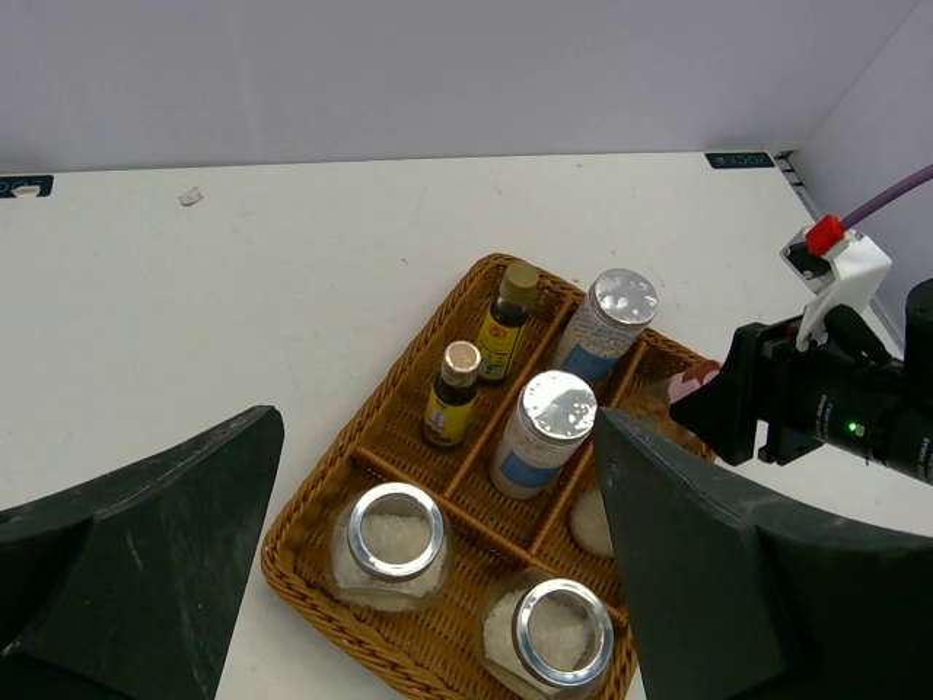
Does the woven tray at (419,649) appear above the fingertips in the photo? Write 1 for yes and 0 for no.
0.

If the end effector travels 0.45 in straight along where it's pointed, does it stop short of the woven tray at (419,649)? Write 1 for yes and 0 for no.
1

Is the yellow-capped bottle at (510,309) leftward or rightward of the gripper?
Right.

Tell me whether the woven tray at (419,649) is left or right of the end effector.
Left.

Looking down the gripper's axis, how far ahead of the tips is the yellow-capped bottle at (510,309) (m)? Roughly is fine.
0.26 m.

